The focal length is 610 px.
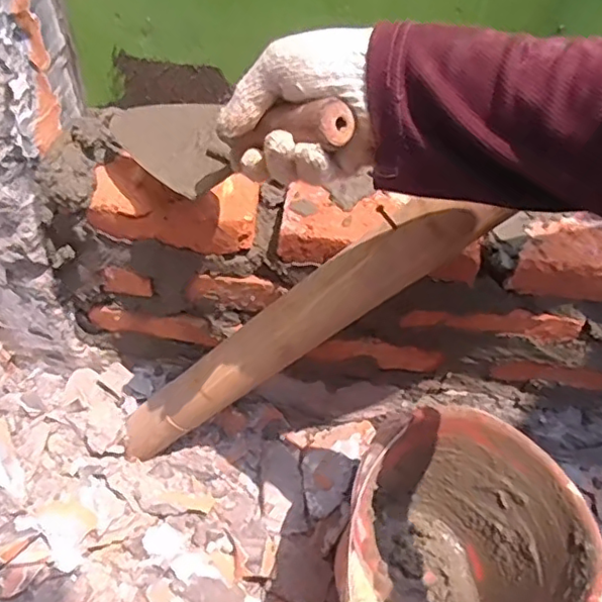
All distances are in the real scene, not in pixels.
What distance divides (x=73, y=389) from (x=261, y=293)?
0.280 metres

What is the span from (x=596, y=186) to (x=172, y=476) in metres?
0.568

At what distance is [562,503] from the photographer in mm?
615

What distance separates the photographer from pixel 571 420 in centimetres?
75.5

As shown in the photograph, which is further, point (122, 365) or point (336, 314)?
point (122, 365)

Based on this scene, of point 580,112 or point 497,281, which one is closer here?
point 580,112

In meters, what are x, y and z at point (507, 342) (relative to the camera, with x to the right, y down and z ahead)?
(0.228, 0.046, 0.678)

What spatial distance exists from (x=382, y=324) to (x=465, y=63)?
1.216ft

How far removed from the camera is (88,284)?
66.5 centimetres

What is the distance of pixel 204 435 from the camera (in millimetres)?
760

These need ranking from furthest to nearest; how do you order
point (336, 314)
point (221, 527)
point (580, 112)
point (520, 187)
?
point (221, 527), point (336, 314), point (520, 187), point (580, 112)

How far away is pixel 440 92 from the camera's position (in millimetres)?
342

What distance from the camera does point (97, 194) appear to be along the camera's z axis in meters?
0.595

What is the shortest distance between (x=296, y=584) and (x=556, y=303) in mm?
400

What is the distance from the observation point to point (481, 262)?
594 mm

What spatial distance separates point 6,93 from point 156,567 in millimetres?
492

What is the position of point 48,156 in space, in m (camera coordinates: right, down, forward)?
(-0.245, -0.141, 0.579)

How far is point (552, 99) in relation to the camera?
1.040 feet

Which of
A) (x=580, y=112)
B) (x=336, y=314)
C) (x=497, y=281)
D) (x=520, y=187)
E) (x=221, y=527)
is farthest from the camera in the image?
(x=221, y=527)

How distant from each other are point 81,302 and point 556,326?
1.723ft

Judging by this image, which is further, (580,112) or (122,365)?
(122,365)

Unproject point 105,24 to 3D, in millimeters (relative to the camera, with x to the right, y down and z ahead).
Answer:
(-185, -261, 560)

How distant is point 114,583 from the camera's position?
0.642 meters
